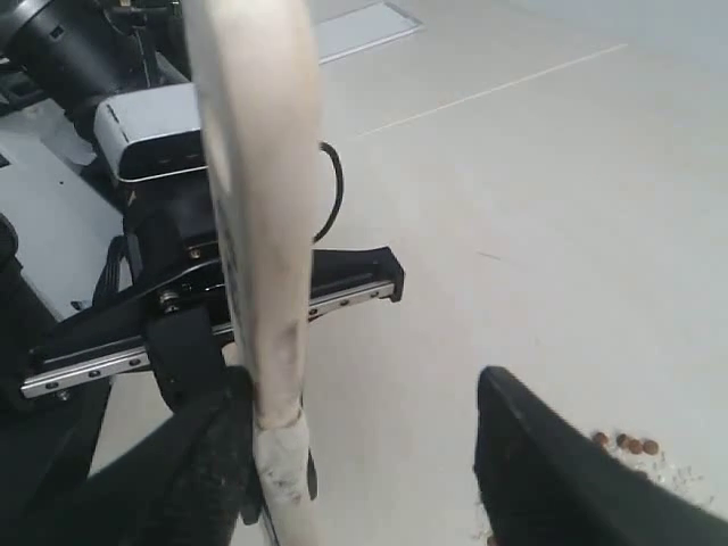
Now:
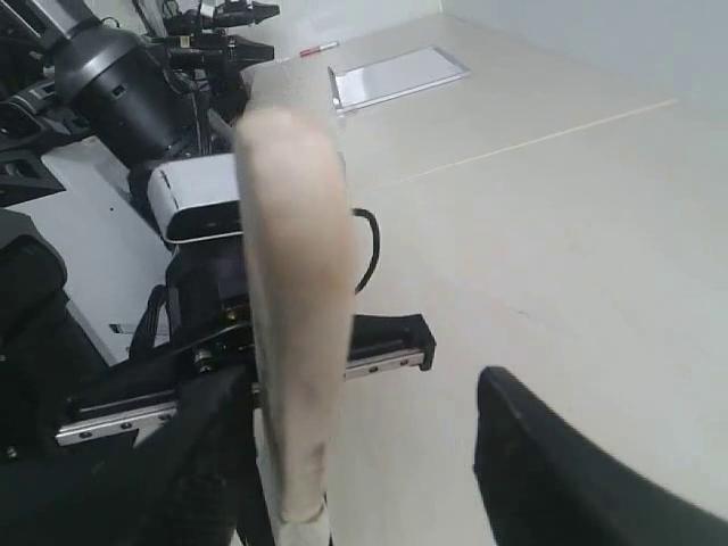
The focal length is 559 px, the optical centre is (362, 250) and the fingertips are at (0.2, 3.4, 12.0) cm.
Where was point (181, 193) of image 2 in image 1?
[130, 126]
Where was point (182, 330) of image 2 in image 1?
[145, 274]
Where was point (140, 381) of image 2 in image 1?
[106, 328]
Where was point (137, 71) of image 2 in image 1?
[75, 10]
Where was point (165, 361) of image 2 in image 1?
[130, 305]
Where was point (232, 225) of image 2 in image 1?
[188, 161]
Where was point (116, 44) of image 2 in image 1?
out of view
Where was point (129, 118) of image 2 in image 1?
[70, 63]
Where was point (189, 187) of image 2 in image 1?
[138, 119]
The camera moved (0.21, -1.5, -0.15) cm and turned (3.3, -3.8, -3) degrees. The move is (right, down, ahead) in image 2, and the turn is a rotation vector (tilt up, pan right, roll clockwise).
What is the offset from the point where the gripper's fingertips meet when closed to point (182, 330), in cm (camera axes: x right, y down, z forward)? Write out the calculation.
In image 1: (145, 274)
Lens distortion: small
Without the rotation = (145, 274) rotated by (-3.3, 3.8, 3) degrees = (184, 295)
Shift in y = 295 - 330 = -35 px
Pixels from centre = 295 - 250 = 45 px
Depth = (focal length * move down - pixels from centre * move ahead) / shift = (559 * (-1.5) - 45 * (-0.15)) / (-35) = (-838.5 - (-6.75)) / (-35) = -831.75 / (-35) = 23.8 cm
Right of the camera = (x - centre x) * depth / focal length = (182 - 362) * 23.8 / 559 = -7.7 cm
Down from the camera = (y - centre y) * depth / focal length = (330 - 250) * 23.8 / 559 = 3.4 cm
From the fingertips = (right, down, depth) - fingertips = (-7.7, 3.4, 23.8) - (0.2, 3.4, 12.0) = (-7.9, 0.0, 11.8) cm
Between the fingers? no
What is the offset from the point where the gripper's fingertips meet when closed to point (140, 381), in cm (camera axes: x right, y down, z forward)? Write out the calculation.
In image 1: (106, 328)
Lens distortion: small
Without the rotation = (106, 328) rotated by (-3.3, 3.8, 3) degrees = (143, 346)
Shift in y = 346 - 381 = -35 px
Pixels from centre = 346 - 250 = 96 px
Depth = (focal length * move down - pixels from centre * move ahead) / shift = (559 * (-1.5) - 96 * (-0.15)) / (-35) = (-838.5 - (-14.4)) / (-35) = -824.1 / (-35) = 23.5 cm
Right of the camera: about -9.2 cm
Down from the camera: about 5.4 cm
From the fingertips = (right, down, depth) - fingertips = (-9.2, 5.4, 23.5) - (0.2, 3.4, 12.0) = (-9.4, 2.0, 11.5) cm
Between the fingers? no
